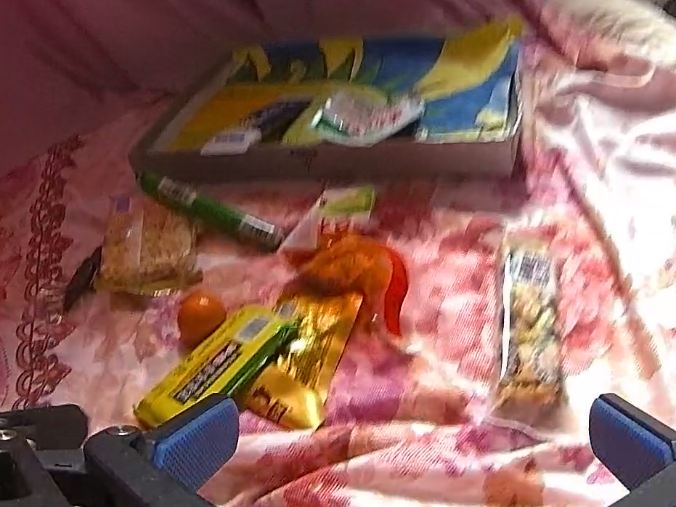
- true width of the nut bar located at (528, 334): 3.4 cm.
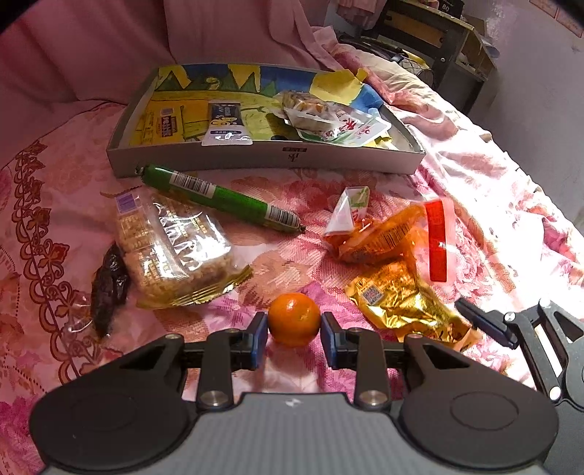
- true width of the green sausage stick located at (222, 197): 1.8 cm.
